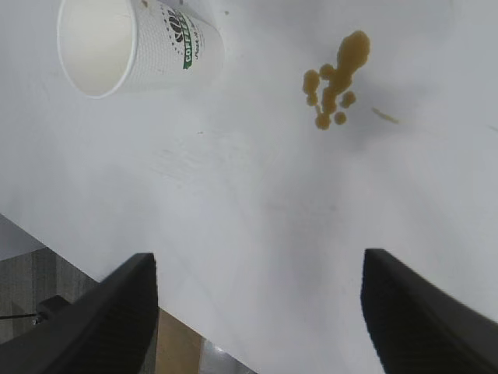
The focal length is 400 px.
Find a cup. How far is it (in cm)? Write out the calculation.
Position in the image: (120, 46)
Endpoints: (58, 49), (223, 49)
Apparent span = 223 - 58 = 165 px
Actual span ~ 13.1 cm
Depth = focal length * actual span / apparent span = 400 * 13.1 / 165 = 31.8 cm
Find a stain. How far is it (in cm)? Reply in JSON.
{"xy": [353, 52], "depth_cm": 28.9}
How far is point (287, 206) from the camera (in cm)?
33.7
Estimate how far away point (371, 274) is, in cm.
11.2
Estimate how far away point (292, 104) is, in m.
0.322
